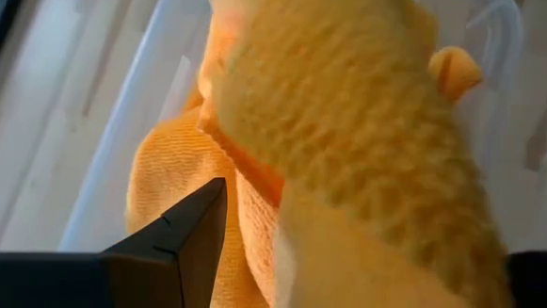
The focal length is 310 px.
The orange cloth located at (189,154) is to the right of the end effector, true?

no

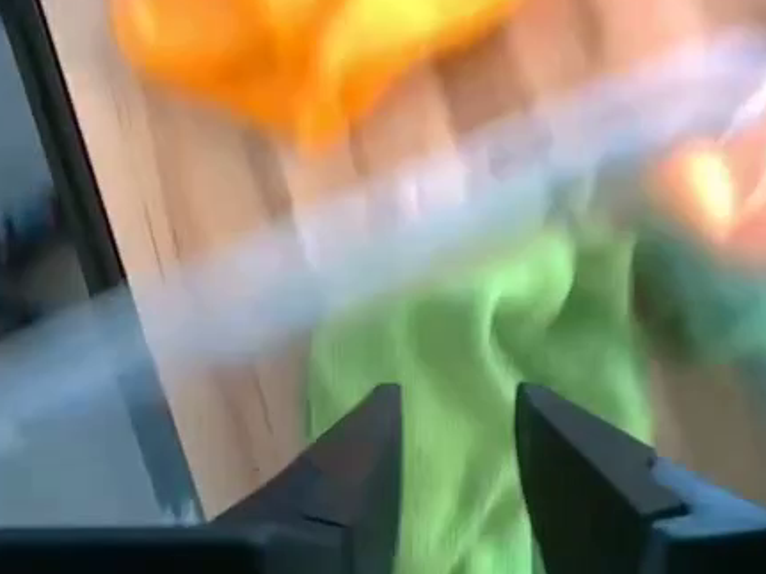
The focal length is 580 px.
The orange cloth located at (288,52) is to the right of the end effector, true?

no

